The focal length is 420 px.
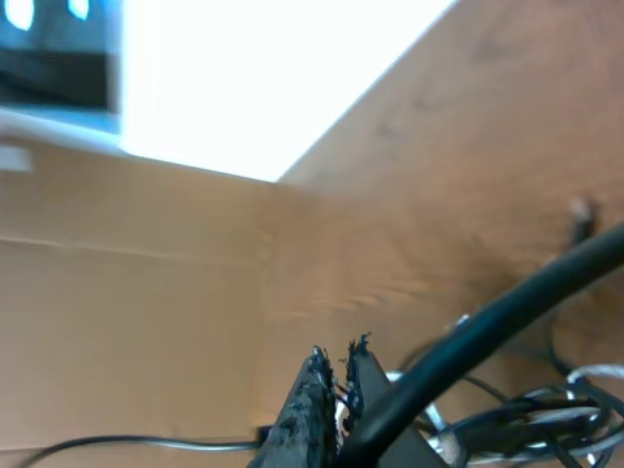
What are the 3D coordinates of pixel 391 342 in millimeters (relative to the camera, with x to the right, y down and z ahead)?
(98, 133, 513)

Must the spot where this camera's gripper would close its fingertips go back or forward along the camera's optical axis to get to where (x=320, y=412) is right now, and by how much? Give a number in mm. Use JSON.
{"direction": "back", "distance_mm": 25}

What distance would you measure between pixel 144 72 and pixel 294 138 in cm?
29.9

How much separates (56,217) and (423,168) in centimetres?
75.5

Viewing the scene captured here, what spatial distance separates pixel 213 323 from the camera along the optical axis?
3.128 feet

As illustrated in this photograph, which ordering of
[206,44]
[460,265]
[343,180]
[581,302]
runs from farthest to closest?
[343,180]
[206,44]
[460,265]
[581,302]

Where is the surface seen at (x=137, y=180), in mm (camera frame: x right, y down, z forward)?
(-390, -121, 954)

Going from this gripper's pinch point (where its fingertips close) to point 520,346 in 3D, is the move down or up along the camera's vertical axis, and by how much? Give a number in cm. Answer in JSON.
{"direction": "down", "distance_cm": 5.9}

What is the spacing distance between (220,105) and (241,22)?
22.2 centimetres

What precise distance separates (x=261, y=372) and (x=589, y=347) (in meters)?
0.762

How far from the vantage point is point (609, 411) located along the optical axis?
0.260 m

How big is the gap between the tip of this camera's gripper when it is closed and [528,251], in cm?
31.3

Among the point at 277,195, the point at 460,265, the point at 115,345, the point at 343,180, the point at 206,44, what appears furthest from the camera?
the point at 277,195

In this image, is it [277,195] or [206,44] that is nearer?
[206,44]

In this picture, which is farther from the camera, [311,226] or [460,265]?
[311,226]

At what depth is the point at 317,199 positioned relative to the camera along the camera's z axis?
79.3cm

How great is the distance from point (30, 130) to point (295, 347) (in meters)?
0.707

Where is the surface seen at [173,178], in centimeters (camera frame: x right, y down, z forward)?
(-31.9, -12.8, 98.6)

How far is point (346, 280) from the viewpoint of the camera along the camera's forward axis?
0.644 m

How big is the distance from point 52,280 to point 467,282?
79.9cm

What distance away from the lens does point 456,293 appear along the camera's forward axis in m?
0.422

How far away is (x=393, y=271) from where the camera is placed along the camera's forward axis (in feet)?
1.744

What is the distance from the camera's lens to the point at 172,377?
2.947 ft

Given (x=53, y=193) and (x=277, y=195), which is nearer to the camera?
(x=53, y=193)

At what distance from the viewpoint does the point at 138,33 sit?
1.972 feet

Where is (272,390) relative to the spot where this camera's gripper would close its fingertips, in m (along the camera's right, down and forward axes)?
(-0.084, 0.288, 0.776)

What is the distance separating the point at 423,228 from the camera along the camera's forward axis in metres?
0.487
